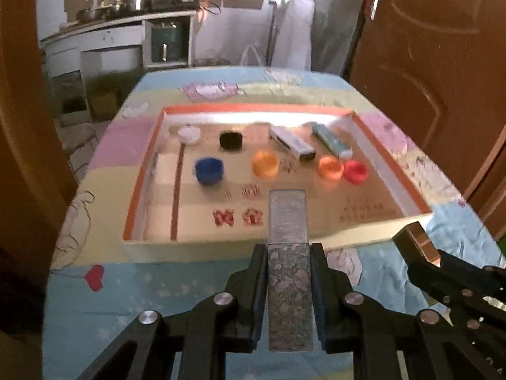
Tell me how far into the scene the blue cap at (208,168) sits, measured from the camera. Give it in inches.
9.7 in.
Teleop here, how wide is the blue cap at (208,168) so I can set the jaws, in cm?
Close to 3.0 cm.
